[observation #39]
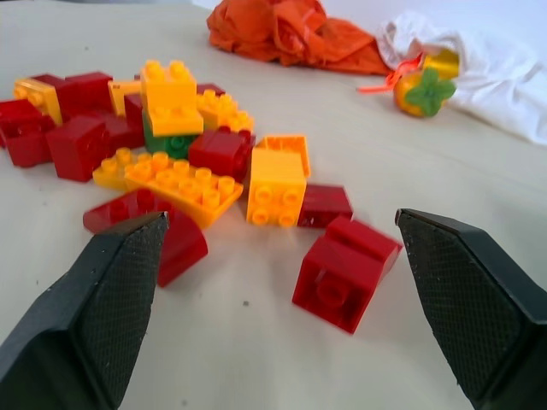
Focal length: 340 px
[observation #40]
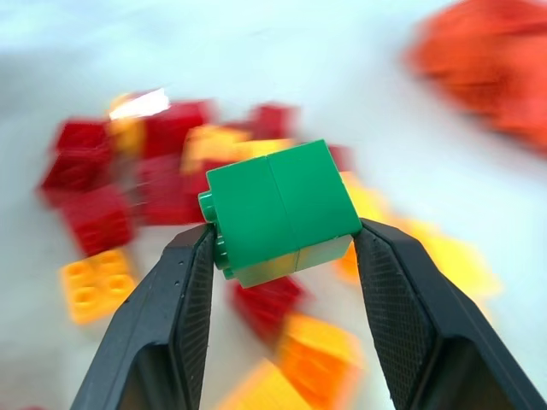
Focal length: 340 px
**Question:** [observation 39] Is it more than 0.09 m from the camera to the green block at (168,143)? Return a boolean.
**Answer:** True

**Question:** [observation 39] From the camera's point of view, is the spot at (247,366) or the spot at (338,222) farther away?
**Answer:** The spot at (338,222)

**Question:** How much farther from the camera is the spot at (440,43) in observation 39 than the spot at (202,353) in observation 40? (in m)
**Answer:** 0.389 m

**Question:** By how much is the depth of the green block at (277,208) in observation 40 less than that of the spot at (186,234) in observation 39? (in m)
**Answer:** 0.062 m

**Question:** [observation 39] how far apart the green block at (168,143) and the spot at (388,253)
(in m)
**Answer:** Approx. 0.151 m

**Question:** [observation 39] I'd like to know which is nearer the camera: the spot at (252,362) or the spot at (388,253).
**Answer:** The spot at (252,362)

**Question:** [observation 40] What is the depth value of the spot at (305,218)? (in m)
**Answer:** Approx. 0.095 m

